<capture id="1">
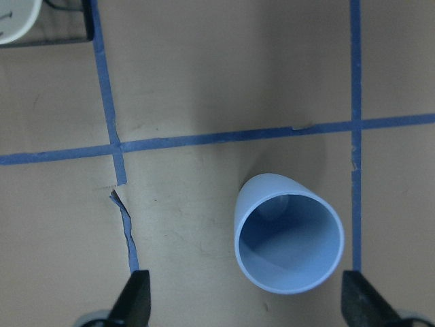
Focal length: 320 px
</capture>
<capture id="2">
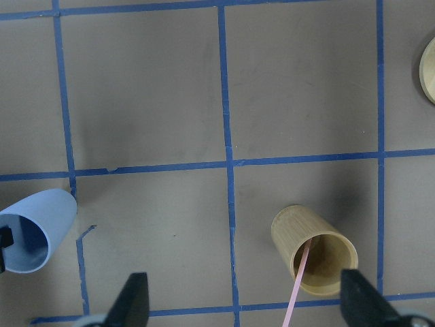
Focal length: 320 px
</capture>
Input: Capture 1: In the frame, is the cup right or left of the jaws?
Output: right
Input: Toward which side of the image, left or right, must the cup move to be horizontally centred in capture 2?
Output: right
